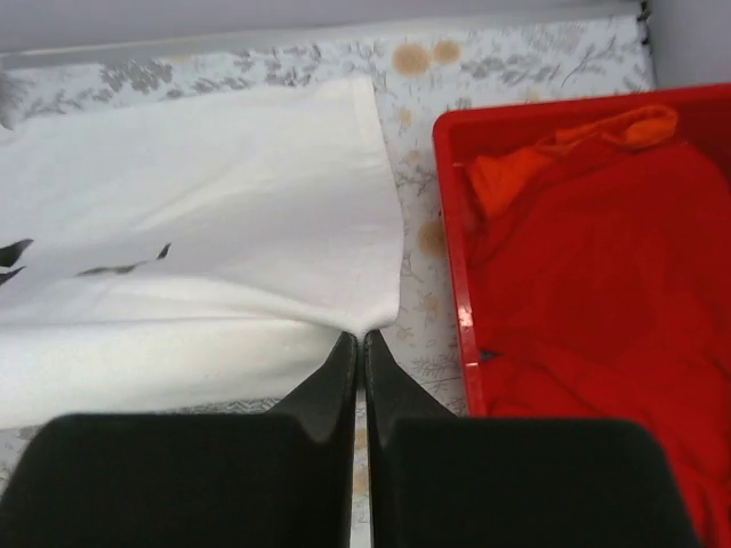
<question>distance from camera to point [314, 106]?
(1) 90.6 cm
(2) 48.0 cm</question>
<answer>(2)</answer>
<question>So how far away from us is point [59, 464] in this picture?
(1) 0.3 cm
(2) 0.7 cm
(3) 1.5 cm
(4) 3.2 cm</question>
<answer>(4)</answer>
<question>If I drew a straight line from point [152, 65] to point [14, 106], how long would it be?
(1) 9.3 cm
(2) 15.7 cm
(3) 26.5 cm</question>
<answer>(2)</answer>
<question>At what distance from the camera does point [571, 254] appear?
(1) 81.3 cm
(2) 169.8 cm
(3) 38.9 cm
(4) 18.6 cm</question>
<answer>(3)</answer>
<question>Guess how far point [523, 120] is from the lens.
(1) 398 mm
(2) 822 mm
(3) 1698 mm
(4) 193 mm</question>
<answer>(1)</answer>
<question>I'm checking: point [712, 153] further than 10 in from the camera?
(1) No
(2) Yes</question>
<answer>(2)</answer>
